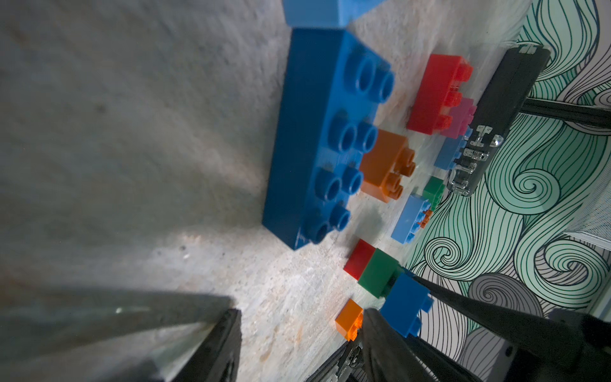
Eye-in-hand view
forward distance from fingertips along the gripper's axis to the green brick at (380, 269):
3 inches
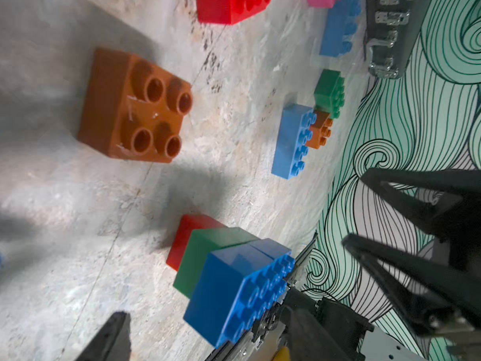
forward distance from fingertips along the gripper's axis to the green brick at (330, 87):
10 inches
